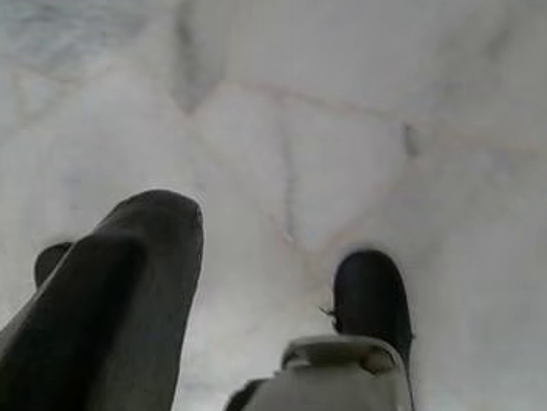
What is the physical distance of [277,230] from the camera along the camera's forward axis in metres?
0.661

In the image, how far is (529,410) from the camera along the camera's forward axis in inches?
24.84

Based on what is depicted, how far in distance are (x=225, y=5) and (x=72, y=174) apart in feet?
0.808

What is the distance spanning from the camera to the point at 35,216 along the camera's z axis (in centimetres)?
70.8

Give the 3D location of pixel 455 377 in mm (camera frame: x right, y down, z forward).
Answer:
(183, 171, 641)

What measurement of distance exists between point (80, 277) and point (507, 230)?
60.0 cm

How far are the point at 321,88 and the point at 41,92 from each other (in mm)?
307

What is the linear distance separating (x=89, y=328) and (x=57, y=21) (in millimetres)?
689

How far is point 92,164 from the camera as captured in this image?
0.691 m

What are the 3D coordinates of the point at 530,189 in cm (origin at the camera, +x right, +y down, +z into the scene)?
(25.3, -1.5, 60.9)

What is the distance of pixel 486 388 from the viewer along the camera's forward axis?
636mm

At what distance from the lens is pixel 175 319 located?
8.8cm

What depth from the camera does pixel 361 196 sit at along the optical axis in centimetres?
64.1

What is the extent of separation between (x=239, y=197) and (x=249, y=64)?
13.9 centimetres

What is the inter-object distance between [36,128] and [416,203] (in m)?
0.416

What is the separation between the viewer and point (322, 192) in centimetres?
64.8

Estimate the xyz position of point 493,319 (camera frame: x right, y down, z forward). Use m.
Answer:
(0.218, 0.112, 0.628)

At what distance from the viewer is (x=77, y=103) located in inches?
27.07
